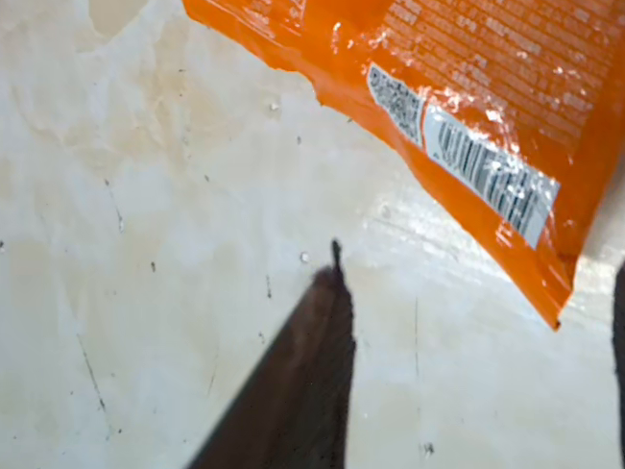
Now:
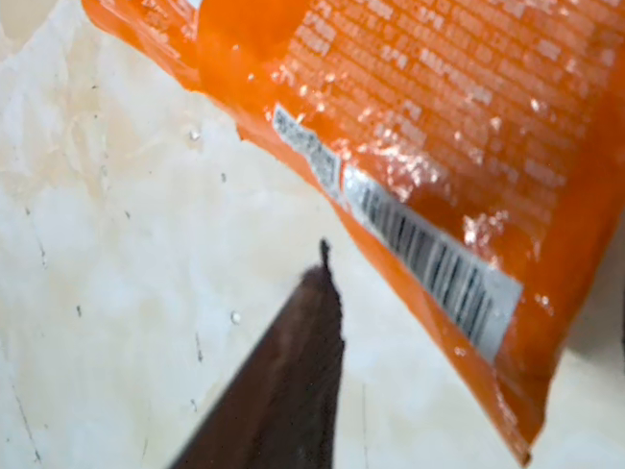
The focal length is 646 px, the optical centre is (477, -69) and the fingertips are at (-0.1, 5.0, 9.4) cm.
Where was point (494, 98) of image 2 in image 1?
[542, 50]
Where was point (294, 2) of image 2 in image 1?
out of view
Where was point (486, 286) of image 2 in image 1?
[532, 187]
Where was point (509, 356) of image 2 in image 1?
[548, 240]
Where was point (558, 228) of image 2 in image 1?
[586, 140]
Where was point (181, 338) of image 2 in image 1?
[252, 281]
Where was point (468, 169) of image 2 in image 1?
[522, 101]
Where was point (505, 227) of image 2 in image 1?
[548, 142]
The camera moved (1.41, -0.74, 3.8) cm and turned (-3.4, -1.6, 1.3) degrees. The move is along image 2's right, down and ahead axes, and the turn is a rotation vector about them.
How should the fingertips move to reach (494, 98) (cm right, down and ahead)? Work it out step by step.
Same point in image 1: (542, 50)
Lens distortion: small
Corrected for the turn = (542, 50) rotated by (3.4, 1.6, -1.3) degrees = (562, 9)
Disparity in y = 9 - 98 = -89 px
Pixels from centre = 9 - (-69) = 78 px
Depth = (focal length · move down - pixels from centre · move ahead) / disparity = (646 · (-0.74) - 78 · 3.8) / (-89) = (-478.04 - 296.4) / (-89) = -774.44 / (-89) = 8.7 cm
Right of the camera ≈ 0.2 cm
Down from the camera ≈ 2.1 cm
Offset = (right, down, depth) - fingertips = (0.2, 2.1, 8.7) - (-0.1, 5.0, 9.4) = (0.3, -2.9, -0.7) cm
If I closed now, would that point be between the fingertips? no
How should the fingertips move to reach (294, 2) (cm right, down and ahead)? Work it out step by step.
Same point in image 1: out of view, so can't triangulate
Depth by eye ≈ 10.5 cm
Right of the camera = (x - centre x) · depth / focal length = (294 - 477) · 10.5 / 646 = -3.0 cm
Down from the camera = (y - centre y) · depth / focal length = (2 - (-69)) · 10.5 / 646 = 1.2 cm
Offset = (right, down, depth) - fingertips = (-3.0, 1.2, 10.5) - (-0.1, 5.0, 9.4) = (-2.9, -3.8, 1.1) cm
If I closed now, would that point be between the fingertips? no
